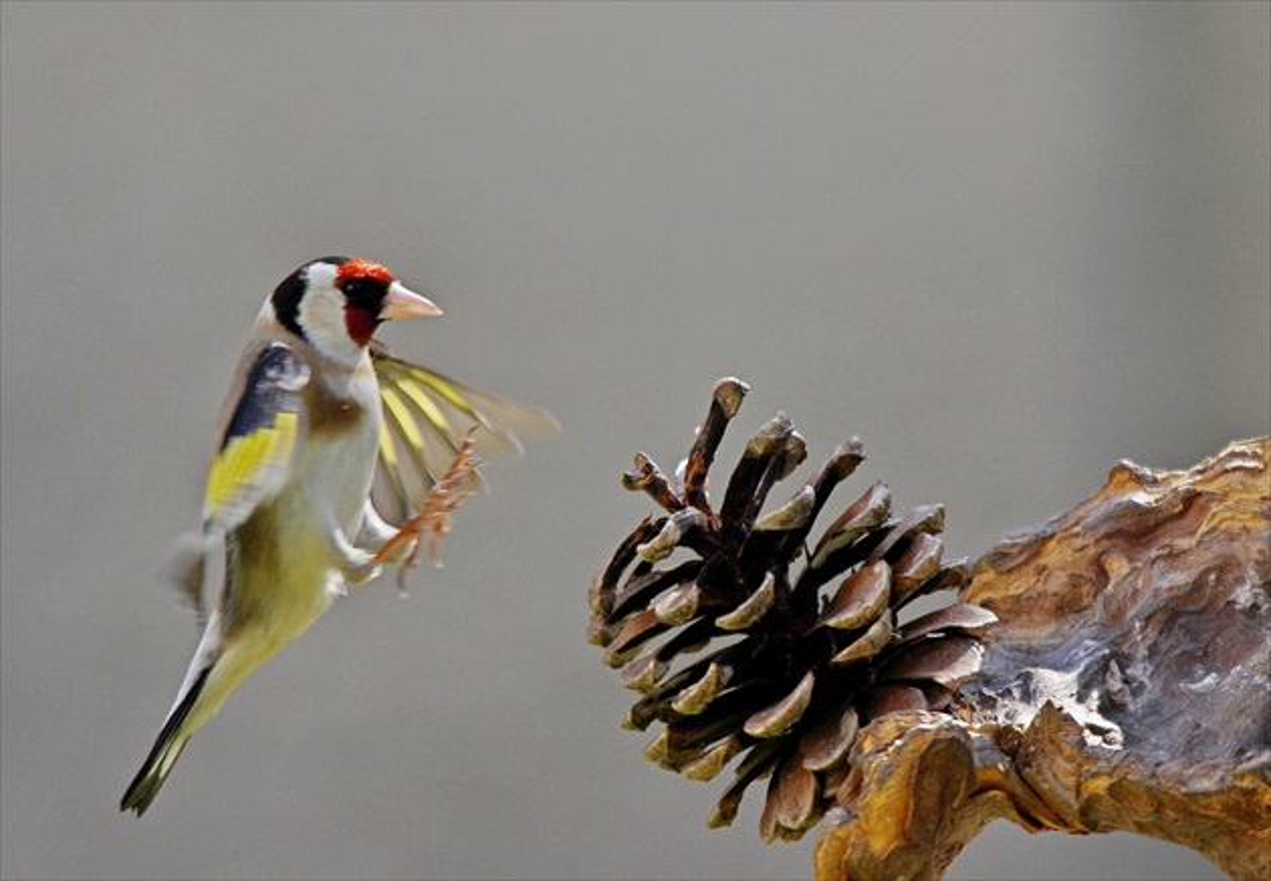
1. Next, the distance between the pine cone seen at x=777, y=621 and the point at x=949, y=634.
3.5 cm
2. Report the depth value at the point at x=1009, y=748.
45.3 cm
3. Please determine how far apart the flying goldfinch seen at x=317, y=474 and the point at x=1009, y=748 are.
15.2 cm
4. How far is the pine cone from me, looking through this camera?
48.8 cm
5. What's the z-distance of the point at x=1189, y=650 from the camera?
47.0 cm
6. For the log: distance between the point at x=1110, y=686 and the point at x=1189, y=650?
1.9 cm
